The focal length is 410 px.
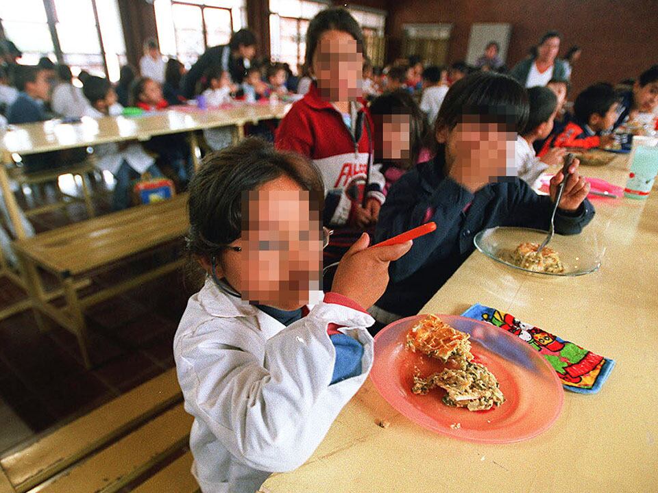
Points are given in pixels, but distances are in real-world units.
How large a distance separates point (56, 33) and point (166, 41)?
1.86 m

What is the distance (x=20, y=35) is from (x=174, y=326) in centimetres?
608

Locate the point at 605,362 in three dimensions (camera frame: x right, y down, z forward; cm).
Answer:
(54, 23, 79)

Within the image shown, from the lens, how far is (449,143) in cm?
118

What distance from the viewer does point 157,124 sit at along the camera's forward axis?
342 cm

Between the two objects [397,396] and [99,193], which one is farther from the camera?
[99,193]

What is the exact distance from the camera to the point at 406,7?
12.0m

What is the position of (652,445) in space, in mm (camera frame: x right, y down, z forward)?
(510, 314, 640)

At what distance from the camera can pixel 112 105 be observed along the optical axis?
162 inches

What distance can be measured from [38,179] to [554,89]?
173 inches

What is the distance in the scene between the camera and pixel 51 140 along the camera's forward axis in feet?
8.92

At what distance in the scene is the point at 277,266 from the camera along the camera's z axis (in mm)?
624

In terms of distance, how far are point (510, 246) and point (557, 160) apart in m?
1.29

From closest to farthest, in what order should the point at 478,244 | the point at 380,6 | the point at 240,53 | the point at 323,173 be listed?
1. the point at 478,244
2. the point at 323,173
3. the point at 240,53
4. the point at 380,6

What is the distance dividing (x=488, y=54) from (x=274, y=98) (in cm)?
756

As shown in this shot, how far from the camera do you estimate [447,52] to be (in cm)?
1192

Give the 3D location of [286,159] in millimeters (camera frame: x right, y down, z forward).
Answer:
(-77, -161, 746)

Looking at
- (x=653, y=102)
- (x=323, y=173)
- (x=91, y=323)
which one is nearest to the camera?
(x=323, y=173)

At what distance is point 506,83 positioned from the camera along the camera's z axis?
1.13 metres

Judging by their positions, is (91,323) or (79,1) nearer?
(91,323)

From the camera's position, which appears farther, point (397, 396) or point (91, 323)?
point (91, 323)

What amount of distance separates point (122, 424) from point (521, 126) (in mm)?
1419

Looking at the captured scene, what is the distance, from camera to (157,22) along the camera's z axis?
7.30 m
